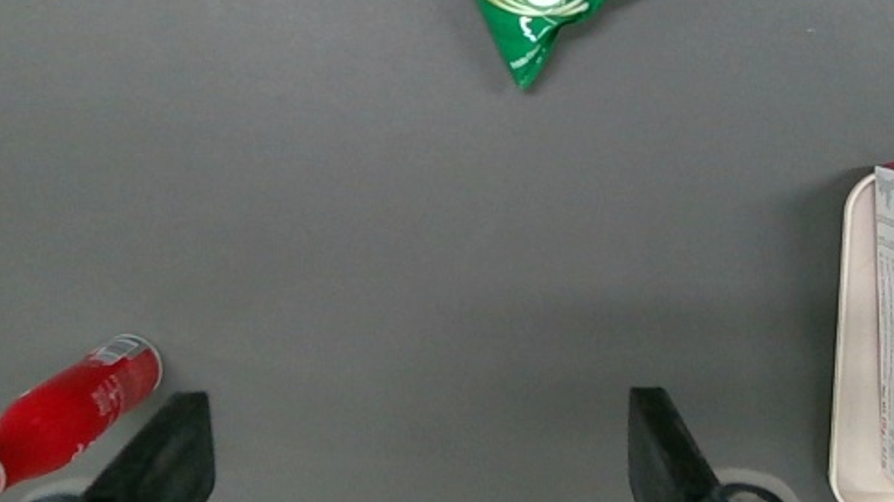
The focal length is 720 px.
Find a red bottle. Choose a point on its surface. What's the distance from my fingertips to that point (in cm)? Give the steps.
Where the fingertips would meet: pixel (414, 392), depth ≈ 16.3 cm
Red bottle: pixel (47, 419), depth ≈ 41.9 cm
Ahead = object depth - fingertip depth = 41.9 - 16.3 = 25.6 cm
Right of the fingertips ≈ -23.5 cm
Down from the fingertips ≈ 9.9 cm
Total distance = √(ahead² + right² + down²) = √(25.6² + (-23.5)² + 9.9²) = 36.1 cm
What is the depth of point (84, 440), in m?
0.441
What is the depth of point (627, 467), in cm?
54.7
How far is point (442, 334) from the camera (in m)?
0.543
